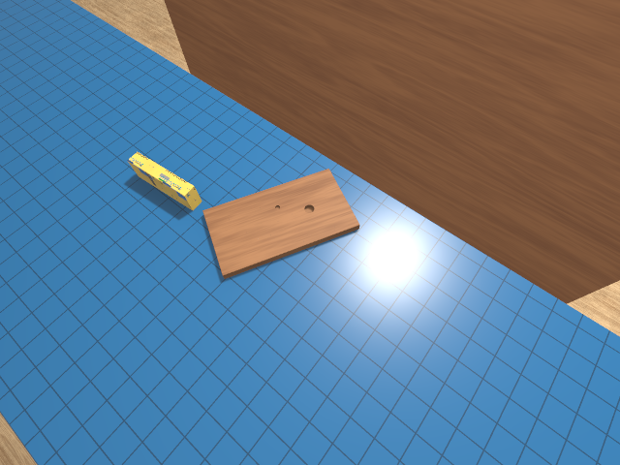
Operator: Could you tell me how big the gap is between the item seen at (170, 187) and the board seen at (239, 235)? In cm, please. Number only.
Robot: 2
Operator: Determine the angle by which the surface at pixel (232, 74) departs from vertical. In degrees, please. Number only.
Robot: 0
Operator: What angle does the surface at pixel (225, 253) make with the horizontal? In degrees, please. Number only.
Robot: 0
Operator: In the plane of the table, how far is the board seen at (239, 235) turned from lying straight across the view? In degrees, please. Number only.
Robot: 22
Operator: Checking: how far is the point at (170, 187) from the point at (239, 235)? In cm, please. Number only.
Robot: 13
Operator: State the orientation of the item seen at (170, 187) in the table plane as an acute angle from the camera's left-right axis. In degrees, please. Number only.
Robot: 34
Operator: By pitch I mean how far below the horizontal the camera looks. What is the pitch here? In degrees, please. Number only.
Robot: 62
